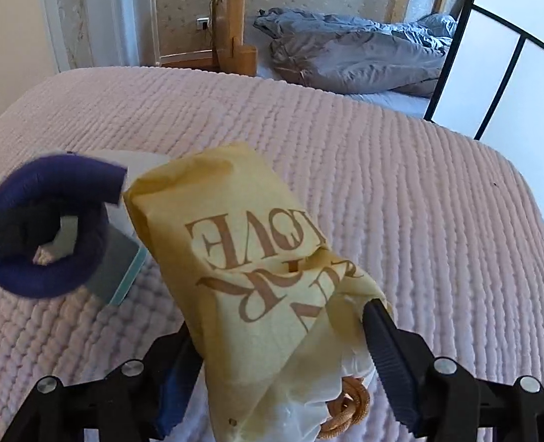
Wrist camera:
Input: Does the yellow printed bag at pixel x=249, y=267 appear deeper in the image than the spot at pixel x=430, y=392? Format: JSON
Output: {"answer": true}
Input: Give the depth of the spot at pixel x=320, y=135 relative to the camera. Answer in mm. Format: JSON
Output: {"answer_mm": 267}
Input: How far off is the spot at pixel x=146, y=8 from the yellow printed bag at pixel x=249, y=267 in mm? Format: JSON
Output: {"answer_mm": 2345}
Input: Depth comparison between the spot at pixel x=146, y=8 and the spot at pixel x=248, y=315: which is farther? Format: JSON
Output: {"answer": "spot at pixel x=146, y=8"}
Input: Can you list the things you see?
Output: yellow printed bag, purple ring-shaped object, pale object with teal side, grey plastic, pinkish ribbed surface, black gripper fingers
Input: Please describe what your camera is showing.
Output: A crumpled yellow bag with brown lettering is between two black gripper fingers above a pinkish ribbed surface, with a purple curved object at the left and grey plastic in the background.
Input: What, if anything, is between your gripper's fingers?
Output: a crumpled yellow bag with brown lettering
